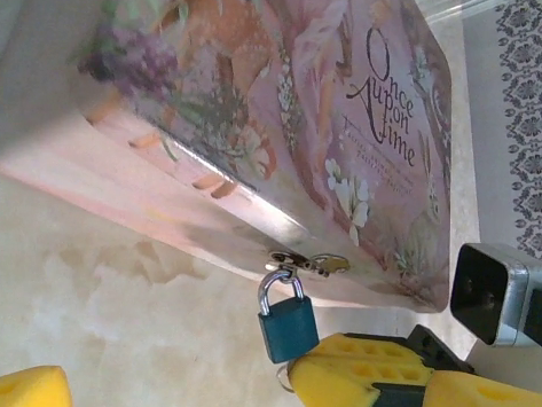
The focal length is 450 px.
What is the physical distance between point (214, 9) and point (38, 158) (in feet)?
0.231

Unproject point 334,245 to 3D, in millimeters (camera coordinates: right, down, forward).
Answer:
(24, 16, 172)

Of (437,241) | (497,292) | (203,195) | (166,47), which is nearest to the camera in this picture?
(166,47)

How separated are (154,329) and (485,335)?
15.6cm

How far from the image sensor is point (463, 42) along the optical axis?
2.406 ft

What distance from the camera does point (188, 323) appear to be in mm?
219

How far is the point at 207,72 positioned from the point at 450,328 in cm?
49.7

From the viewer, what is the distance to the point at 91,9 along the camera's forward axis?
0.356 ft

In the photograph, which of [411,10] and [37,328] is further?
[411,10]

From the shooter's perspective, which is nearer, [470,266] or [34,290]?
[34,290]

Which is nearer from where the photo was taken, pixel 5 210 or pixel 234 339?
pixel 5 210

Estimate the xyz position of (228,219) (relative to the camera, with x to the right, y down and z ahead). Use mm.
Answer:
(-15, 6, 160)

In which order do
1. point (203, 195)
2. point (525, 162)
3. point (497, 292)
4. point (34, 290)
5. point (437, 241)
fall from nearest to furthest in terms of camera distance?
point (203, 195) < point (34, 290) < point (497, 292) < point (437, 241) < point (525, 162)

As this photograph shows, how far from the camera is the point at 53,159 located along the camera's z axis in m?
0.135

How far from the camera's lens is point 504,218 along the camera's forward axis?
0.727 meters

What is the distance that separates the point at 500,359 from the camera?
0.747 feet

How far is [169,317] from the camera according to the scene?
0.210 m

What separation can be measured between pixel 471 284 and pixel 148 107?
188 millimetres

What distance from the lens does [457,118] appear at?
0.656 metres

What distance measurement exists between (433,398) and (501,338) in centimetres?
13.8

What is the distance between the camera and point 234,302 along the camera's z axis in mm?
247

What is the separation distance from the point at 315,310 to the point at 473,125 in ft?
1.941

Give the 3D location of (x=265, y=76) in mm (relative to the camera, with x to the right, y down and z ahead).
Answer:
(-2, -42, 150)
